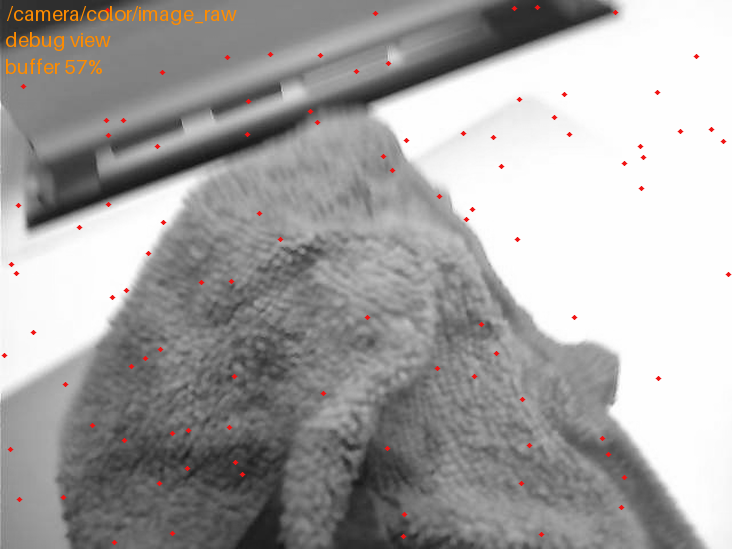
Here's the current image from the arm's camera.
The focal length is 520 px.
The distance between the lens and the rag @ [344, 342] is 112 millimetres.
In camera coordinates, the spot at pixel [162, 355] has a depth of 109 millimetres.
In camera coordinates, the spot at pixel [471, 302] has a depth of 121 millimetres.
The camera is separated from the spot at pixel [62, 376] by 206 millimetres.
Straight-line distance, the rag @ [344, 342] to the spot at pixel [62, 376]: 153 millimetres.
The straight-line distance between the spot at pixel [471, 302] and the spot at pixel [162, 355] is 69 millimetres.
